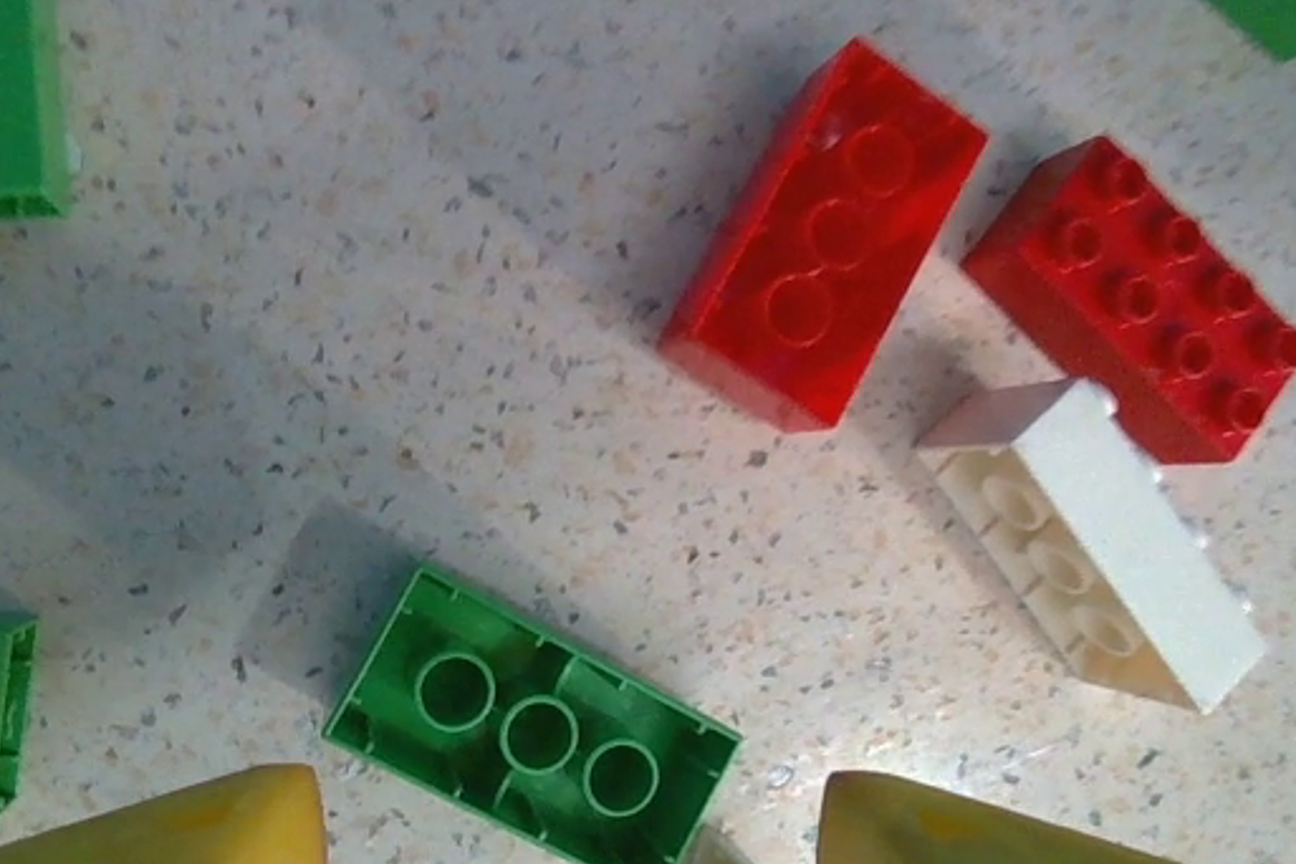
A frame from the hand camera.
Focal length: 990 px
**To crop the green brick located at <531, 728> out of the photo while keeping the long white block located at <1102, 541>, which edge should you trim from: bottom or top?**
Bottom

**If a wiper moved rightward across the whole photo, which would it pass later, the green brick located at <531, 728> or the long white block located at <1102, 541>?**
The long white block

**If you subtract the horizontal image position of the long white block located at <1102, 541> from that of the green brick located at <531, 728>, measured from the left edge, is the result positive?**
No

